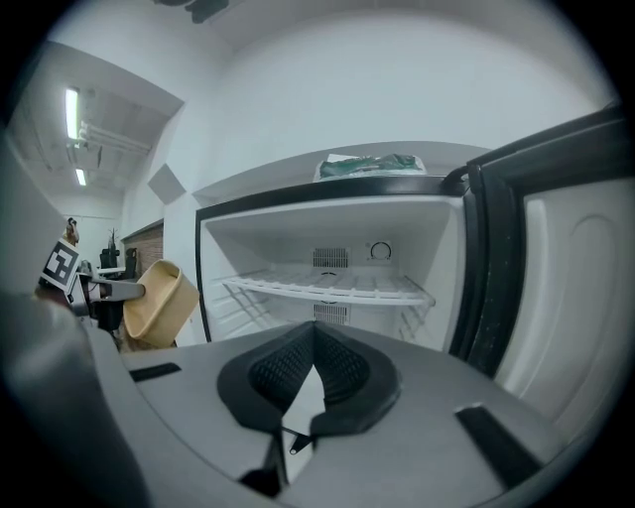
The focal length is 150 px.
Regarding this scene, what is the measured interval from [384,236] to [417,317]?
18.7 centimetres

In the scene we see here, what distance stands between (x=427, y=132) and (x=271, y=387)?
0.622m

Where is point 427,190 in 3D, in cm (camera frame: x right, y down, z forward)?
(10.8, -6.0, 12.3)

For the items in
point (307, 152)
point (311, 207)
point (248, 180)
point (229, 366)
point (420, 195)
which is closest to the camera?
point (229, 366)

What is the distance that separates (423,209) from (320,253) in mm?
269

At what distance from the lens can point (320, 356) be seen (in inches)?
3.67

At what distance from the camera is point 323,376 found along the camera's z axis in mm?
89

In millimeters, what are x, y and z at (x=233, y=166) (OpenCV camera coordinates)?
(-362, -368, 548)

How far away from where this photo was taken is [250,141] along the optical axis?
1.696 feet

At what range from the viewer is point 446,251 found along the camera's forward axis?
0.132m

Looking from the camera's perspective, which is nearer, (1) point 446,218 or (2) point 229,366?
(2) point 229,366

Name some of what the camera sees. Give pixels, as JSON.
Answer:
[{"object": "container", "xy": [159, 303]}]

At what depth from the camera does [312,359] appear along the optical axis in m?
0.098

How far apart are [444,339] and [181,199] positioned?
117.0 cm

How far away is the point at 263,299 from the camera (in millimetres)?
396

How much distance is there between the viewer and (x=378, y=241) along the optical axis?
1.091 feet

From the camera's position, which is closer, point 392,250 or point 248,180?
point 392,250

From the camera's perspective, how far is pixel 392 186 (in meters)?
0.134
